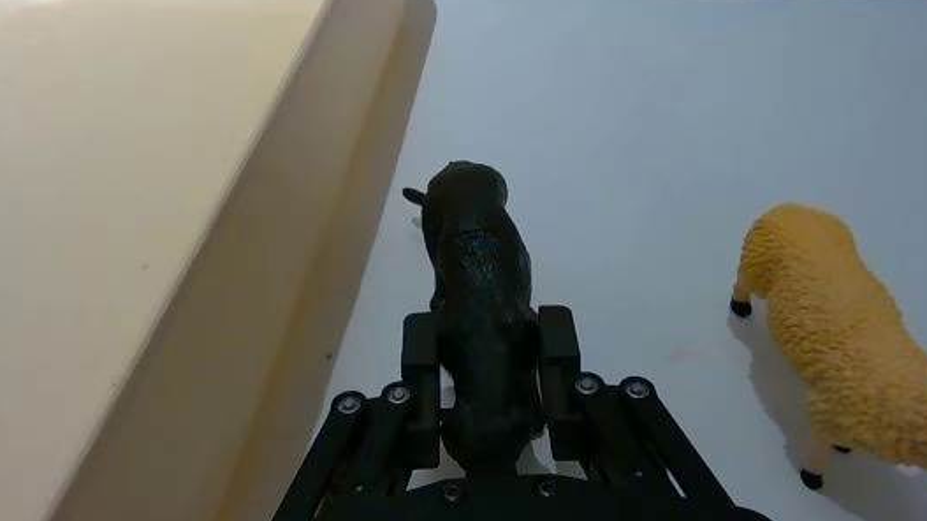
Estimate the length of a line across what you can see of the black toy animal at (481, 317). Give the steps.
Physical size ≈ 2.3 cm
Endpoints: (437, 324), (533, 310)
Size in the image = √((533 - 437)² + (324 - 310)²) = 97 px
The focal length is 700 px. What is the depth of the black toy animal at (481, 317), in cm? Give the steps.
Depth = focal length · physical size / size in the image = 700 · 2.3 / 97 = 16.6 cm
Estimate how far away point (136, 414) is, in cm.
11.9
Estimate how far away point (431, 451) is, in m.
0.149
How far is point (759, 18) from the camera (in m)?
0.323
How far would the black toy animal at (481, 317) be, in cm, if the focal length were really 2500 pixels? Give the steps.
Depth = focal length · physical size / size in the image = 2500 · 2.3 / 97 = 59.3 cm
